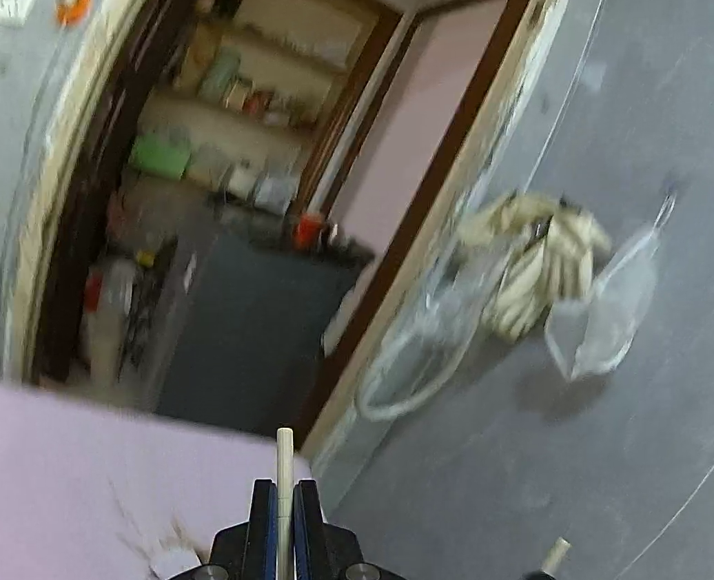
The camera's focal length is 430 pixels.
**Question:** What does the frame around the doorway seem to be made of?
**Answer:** The door frame seems to be made of wood.

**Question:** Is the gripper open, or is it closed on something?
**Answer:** Closed on a thin stick

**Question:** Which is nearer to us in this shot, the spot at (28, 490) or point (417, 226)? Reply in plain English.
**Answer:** Of the spot at (28, 490) and point (417, 226), the one in front from the camera's view is the spot at (28, 490).

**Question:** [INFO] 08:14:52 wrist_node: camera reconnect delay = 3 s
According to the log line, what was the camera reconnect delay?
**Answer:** The camera reconnect delay was 3 s.

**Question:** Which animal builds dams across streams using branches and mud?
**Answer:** The beaver builds dams from branches and mud.

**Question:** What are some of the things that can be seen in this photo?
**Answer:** Doorway, shelves, hanging bags, gray wall, pink surface, gripper

